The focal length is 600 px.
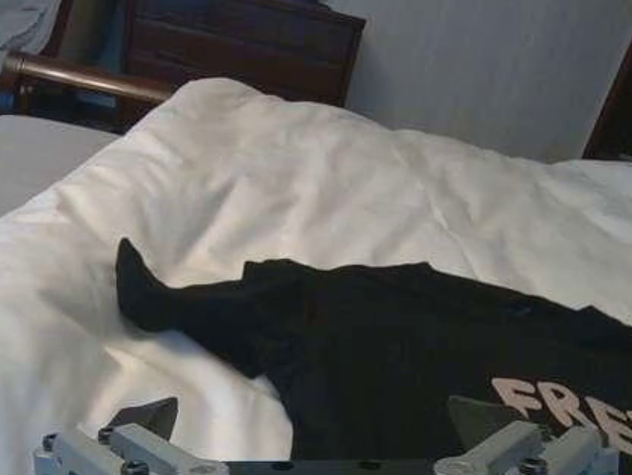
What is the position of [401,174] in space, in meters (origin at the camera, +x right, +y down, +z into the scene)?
(0.142, -0.104, 1.017)

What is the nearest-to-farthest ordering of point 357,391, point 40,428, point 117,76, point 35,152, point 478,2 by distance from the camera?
1. point 40,428
2. point 357,391
3. point 35,152
4. point 117,76
5. point 478,2

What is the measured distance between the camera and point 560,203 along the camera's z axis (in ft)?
3.942

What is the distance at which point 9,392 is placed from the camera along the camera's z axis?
279mm

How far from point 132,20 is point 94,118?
56.5 centimetres

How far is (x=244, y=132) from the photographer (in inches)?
45.46

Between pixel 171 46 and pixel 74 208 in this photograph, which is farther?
pixel 171 46

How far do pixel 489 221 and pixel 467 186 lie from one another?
189 mm

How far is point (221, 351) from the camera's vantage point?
1.377 feet

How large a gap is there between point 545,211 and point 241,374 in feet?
2.710

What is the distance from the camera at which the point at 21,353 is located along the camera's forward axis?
0.301 m

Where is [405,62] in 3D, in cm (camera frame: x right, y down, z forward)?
(50.9, -99.1, 349.6)

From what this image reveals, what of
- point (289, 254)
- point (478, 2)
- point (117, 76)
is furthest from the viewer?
point (478, 2)

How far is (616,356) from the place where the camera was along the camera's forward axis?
559 mm

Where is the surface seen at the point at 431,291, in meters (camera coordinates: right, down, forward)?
(0.114, 0.054, 0.596)

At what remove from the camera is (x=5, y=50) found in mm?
2691

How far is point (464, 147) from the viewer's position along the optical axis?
1566 mm

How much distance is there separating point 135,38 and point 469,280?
270.6 centimetres

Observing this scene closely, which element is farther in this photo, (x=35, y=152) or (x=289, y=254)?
(x=35, y=152)

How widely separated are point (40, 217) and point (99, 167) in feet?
0.579

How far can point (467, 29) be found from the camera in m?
3.453

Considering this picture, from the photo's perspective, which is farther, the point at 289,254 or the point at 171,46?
the point at 171,46

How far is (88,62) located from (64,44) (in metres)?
0.334
